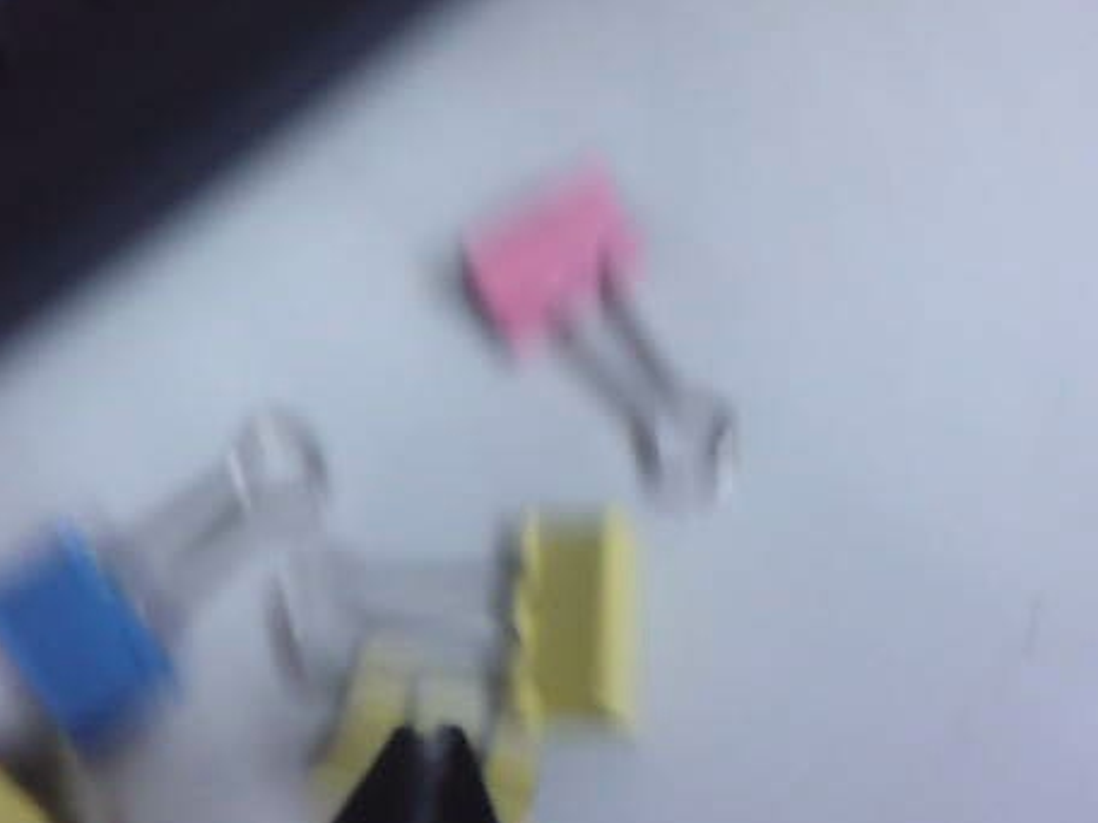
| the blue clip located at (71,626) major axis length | 2.7 cm |
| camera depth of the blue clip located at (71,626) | 14.7 cm |
